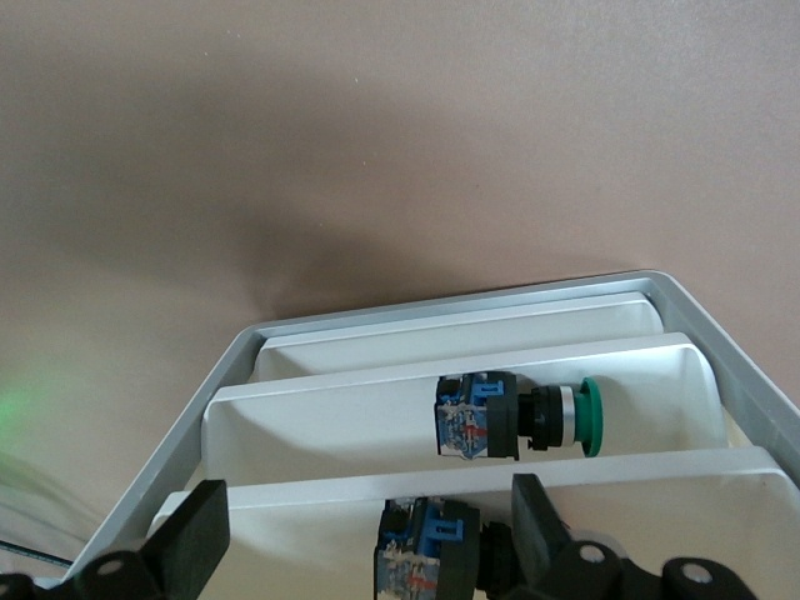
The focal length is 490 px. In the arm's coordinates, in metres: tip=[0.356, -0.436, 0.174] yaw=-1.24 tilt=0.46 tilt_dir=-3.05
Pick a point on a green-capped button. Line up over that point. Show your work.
Green-capped button: pixel (518, 418)
Spot straight below the gripper: (416, 263)
Error right in the picture ≈ 0.056 m
Error up in the picture ≈ -0.022 m
Picture right, in the arm's axes = (cos(yaw), sin(yaw)) = (cos(-1.24), sin(-1.24)) = (0.325, -0.946)
Picture up, in the arm's axes = (-sin(yaw), cos(yaw)) = (0.946, 0.325)
Move = error right × picture right + error up × picture up = 0.056 × (0.325, -0.946) + (-0.022) × (0.946, 0.325) = (-0.003, -0.060) m
New position = tip + move = (0.356, -0.436) + (-0.003, -0.060) = (0.353, -0.496) m
Distance to move = √((-0.003)² + (-0.060)²) = 0.060 m
Lined up before the move (within 0.02 m)? 0.060 ≥ 0.02, so no
